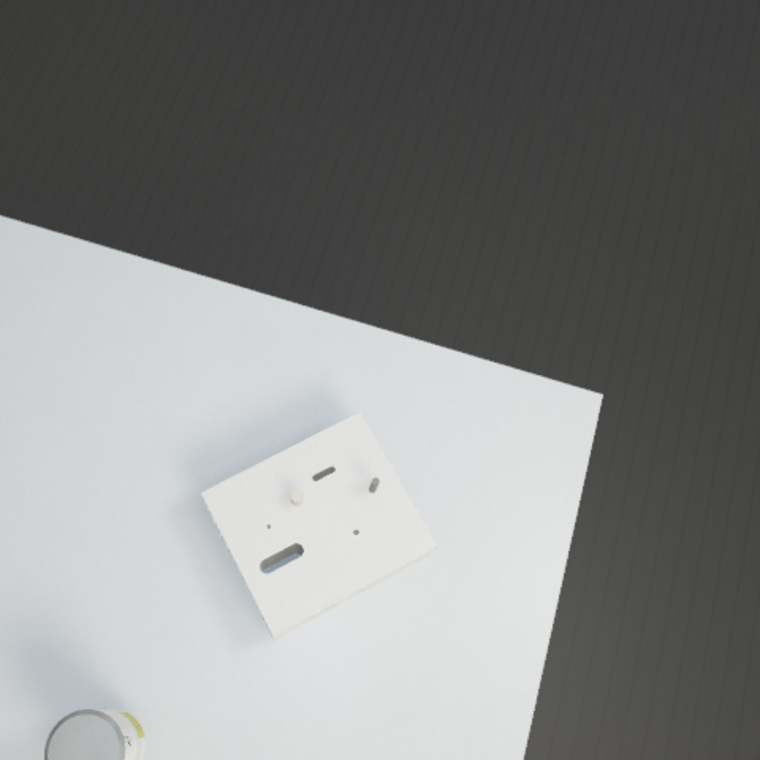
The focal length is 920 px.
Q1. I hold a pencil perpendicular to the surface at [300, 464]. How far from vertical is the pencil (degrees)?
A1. 0

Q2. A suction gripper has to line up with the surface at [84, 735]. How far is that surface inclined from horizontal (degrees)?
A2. 0

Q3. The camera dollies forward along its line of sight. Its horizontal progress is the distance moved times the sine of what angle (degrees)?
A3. 20

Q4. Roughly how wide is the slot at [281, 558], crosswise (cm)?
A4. 1.4

